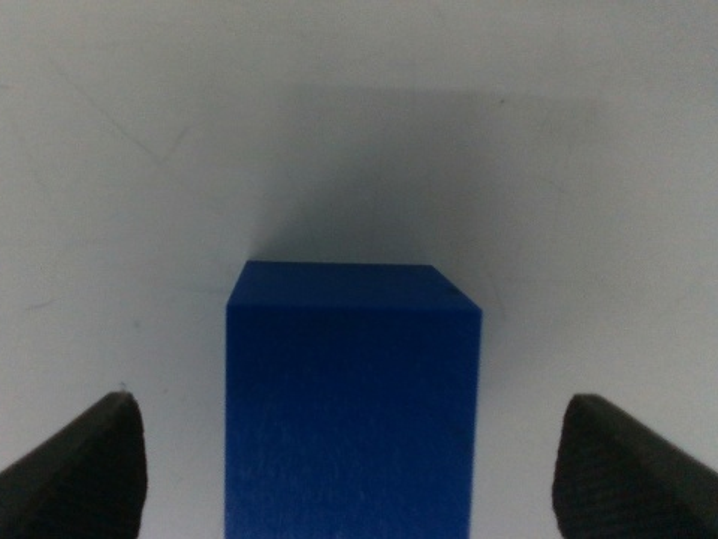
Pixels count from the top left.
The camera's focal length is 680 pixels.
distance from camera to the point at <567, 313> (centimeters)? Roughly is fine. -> ~19cm.
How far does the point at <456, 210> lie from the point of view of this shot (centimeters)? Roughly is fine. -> ~18cm.
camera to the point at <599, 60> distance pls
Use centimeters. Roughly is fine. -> ~18cm.
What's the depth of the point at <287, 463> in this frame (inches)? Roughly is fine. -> ~6in.
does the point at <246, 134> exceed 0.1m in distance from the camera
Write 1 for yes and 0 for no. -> 1
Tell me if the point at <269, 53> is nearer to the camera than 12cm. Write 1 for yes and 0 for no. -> 0
